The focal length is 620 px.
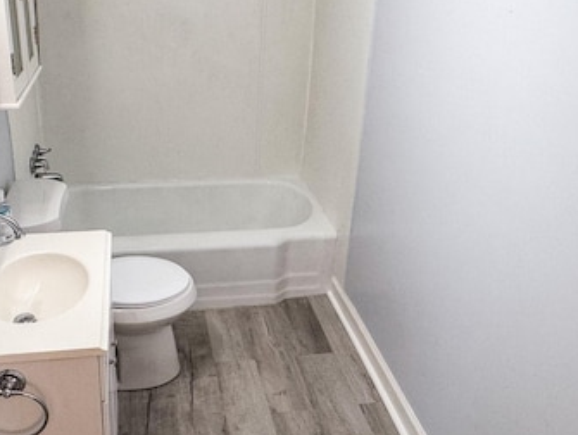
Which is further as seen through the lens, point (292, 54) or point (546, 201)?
point (292, 54)

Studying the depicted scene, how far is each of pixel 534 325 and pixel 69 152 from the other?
2385 millimetres

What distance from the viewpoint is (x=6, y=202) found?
2.04 metres

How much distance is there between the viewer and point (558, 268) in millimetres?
1407

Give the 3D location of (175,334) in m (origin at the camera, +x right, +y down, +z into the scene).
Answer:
(-0.49, 0.49, 2.66)

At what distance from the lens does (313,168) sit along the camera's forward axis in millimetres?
3206

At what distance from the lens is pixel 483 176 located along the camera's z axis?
1664mm

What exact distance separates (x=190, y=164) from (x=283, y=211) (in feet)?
1.84

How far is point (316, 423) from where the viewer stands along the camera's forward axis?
2.23m

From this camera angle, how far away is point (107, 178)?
321cm

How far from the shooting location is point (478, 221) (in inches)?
66.8

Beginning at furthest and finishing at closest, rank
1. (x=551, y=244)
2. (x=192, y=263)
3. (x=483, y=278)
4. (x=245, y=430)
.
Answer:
(x=192, y=263) → (x=245, y=430) → (x=483, y=278) → (x=551, y=244)

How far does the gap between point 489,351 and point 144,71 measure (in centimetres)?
209

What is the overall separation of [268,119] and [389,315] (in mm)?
1359

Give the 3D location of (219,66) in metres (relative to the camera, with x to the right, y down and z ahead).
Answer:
(-0.35, -0.76, 3.07)

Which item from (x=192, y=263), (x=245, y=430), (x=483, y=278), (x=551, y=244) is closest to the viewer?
(x=551, y=244)

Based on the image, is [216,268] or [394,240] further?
[216,268]

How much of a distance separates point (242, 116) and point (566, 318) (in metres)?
2.14

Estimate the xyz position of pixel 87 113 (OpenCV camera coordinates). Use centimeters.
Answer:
(-101, -52, 301)

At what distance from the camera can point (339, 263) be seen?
9.44 ft

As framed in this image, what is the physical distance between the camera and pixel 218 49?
3.03 meters

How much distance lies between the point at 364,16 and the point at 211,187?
4.38 feet

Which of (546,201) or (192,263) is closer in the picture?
(546,201)
